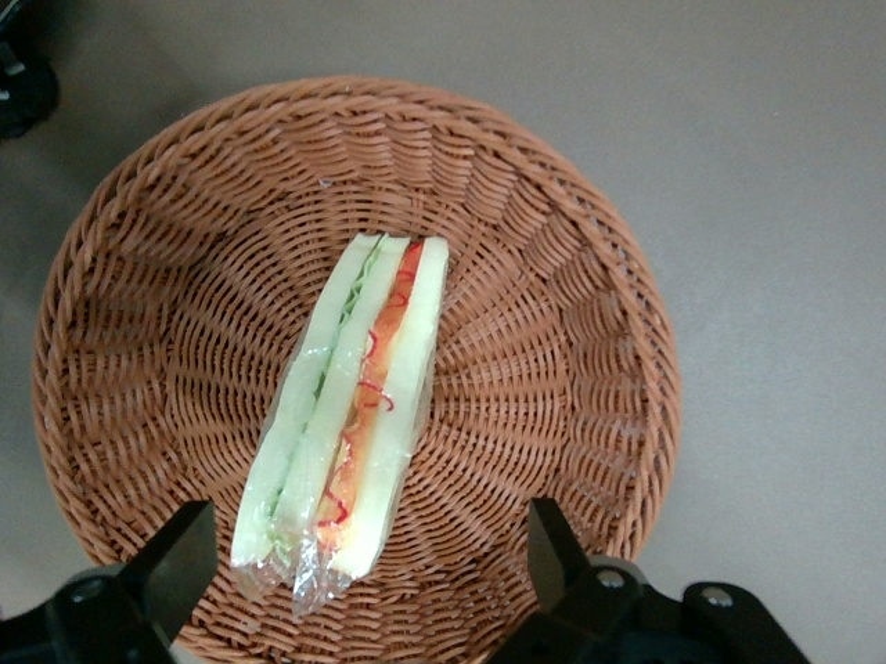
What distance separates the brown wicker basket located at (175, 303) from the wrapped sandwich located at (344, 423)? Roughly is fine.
14 centimeters

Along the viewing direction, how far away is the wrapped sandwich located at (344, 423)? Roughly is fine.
19 centimeters

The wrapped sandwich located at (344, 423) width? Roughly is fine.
5 centimeters

